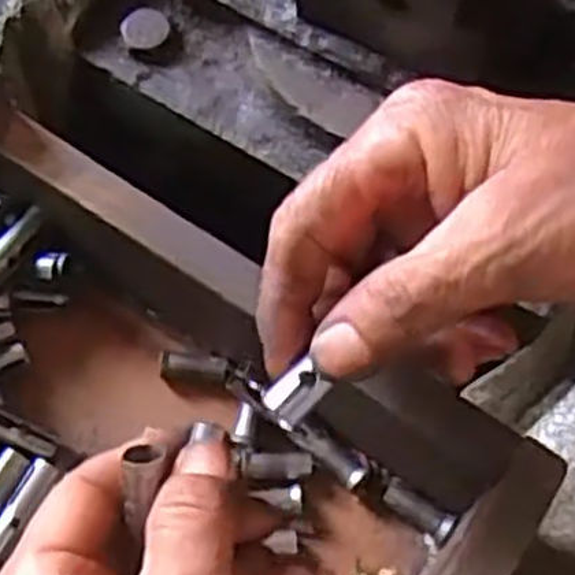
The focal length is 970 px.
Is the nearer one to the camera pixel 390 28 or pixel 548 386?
pixel 390 28

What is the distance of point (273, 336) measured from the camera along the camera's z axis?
26.7cm

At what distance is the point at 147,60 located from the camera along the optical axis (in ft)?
1.251

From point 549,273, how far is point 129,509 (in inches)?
4.76

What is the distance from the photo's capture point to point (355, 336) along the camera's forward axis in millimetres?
253

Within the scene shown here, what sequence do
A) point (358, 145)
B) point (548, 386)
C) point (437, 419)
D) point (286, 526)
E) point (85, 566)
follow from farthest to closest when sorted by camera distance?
point (548, 386)
point (286, 526)
point (437, 419)
point (358, 145)
point (85, 566)

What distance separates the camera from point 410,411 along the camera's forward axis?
30.7 centimetres

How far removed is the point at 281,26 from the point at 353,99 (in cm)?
3.9

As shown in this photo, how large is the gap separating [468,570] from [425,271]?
0.097 metres

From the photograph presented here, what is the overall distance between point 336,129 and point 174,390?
0.113 meters

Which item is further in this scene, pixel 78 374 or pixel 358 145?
pixel 78 374

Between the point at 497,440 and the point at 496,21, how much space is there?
0.437ft

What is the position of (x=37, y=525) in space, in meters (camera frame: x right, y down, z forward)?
(-0.064, 0.060, 0.240)

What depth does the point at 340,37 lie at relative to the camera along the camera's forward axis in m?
0.359

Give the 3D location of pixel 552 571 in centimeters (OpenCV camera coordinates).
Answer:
(9.3, 10.0, 34.7)

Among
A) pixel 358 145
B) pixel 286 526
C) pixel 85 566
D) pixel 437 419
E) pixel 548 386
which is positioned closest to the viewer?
pixel 85 566

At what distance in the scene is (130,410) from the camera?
14.05 inches

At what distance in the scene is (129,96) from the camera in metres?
0.387

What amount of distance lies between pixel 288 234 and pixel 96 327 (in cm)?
13.2

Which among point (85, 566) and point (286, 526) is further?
point (286, 526)

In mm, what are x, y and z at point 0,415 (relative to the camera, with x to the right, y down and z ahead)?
(-101, 45, 333)

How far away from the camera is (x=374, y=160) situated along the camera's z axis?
25.4 centimetres

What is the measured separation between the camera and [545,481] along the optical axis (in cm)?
29.7
